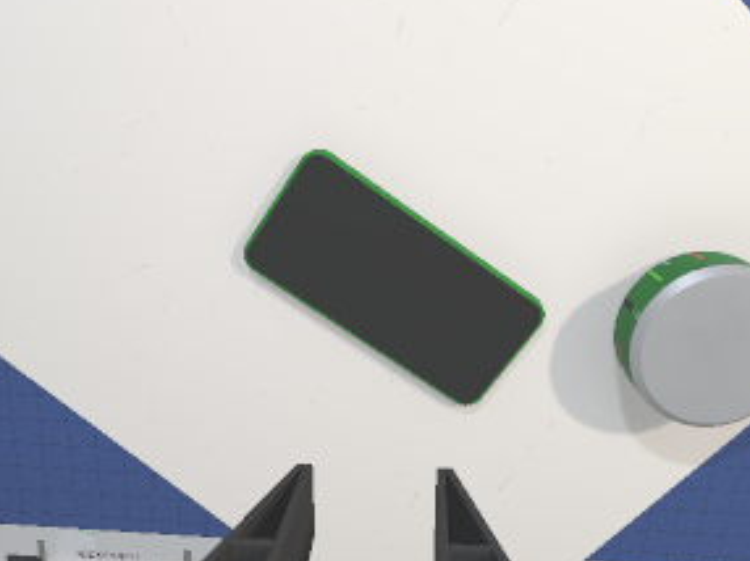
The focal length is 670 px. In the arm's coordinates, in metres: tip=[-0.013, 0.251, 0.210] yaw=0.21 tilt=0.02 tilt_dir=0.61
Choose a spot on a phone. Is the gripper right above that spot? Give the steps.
Phone: at (392, 279)
Spot straight below the gripper: (396, 267)
Offset right in the image: about -0.001 m
Offset up in the image: about -0.006 m
Image right, in the arm's axes = (cos(yaw), sin(yaw)) = (cos(0.21), sin(0.21)) = (0.978, 0.208)
Image up, in the arm's axes = (-sin(yaw), cos(yaw)) = (-0.208, 0.978)
Move = offset right * image right + offset up * image up = -0.001 * (0.978, 0.208) + (-0.006) * (-0.208, 0.978) = (0.000, -0.006) m
Goal = tip + move = (-0.013, 0.251) + (0.000, -0.006) = (-0.013, 0.245) m
Distance to move = sqrt(0.000^2 + (-0.006)^2) = 0.006 m
Lined up (within 0.02 m)? 0.006 < 0.02, so yes
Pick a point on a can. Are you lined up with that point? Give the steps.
Can: at (709, 339)
Spot straight below the gripper: (396, 267)
Offset right in the image: about 0.151 m
Offset up in the image: about -0.026 m
Image right, in the arm's axes = (cos(yaw), sin(yaw)) = (cos(0.21), sin(0.21)) = (0.978, 0.208)
Image up, in the arm's axes = (-sin(yaw), cos(yaw)) = (-0.208, 0.978)
Move = offset right * image right + offset up * image up = 0.151 * (0.978, 0.208) + (-0.026) * (-0.208, 0.978) = (0.153, 0.006) m
Goal = tip + move = (-0.013, 0.251) + (0.153, 0.006) = (0.140, 0.257) m
Distance to move = sqrt(0.153^2 + 0.006^2) = 0.153 m
Lined up (within 0.02 m)? 0.153 >= 0.02, so no
